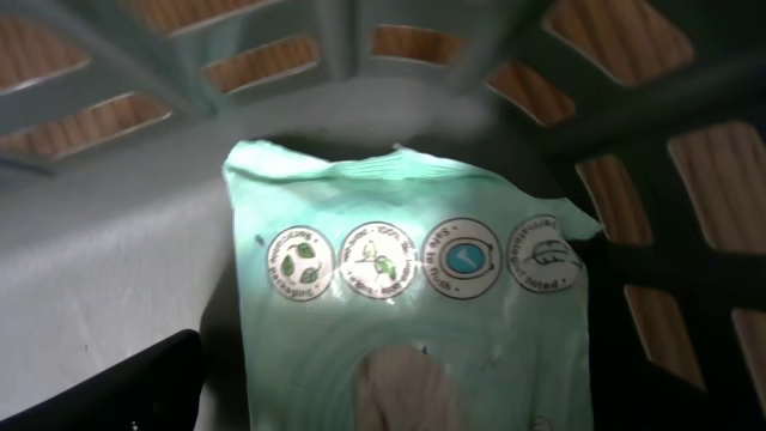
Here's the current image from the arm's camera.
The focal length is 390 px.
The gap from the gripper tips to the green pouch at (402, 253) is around 0.037 m.
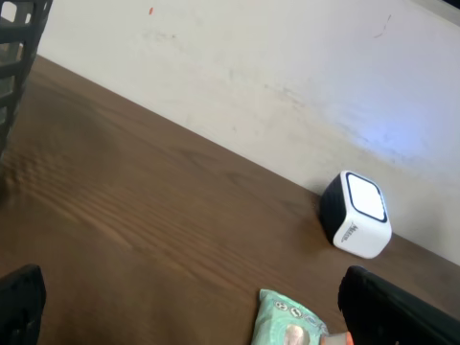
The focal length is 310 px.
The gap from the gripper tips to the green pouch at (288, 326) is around 0.236 m.
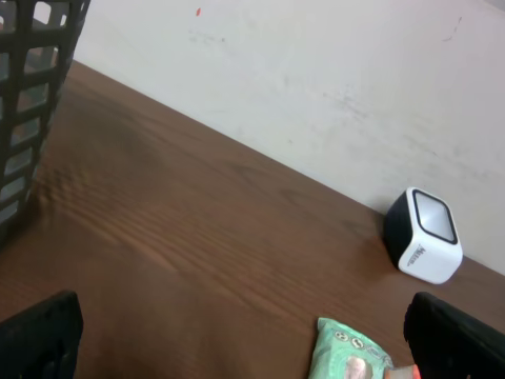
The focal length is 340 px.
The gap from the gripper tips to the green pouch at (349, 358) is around 0.236 m.
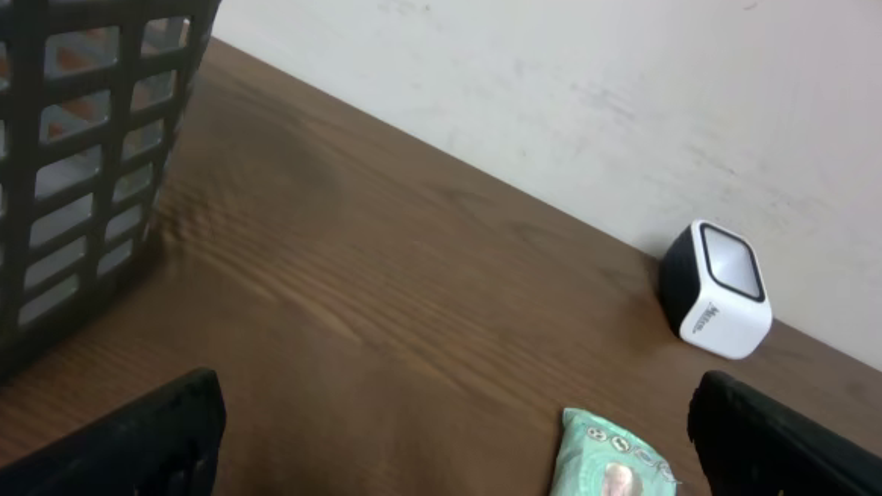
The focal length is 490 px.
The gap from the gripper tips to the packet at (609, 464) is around 0.236 m.
